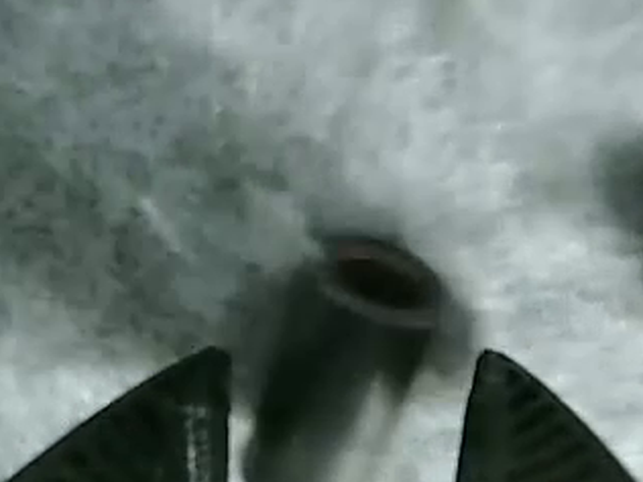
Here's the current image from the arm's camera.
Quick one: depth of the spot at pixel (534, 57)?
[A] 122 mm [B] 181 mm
[A]
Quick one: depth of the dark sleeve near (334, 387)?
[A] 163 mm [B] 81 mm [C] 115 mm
[C]
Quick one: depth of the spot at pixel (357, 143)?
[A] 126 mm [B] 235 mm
[A]
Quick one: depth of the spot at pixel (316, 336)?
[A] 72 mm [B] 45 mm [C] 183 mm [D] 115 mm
[D]
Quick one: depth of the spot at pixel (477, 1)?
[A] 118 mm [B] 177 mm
[A]
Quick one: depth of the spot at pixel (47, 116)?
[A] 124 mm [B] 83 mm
[A]
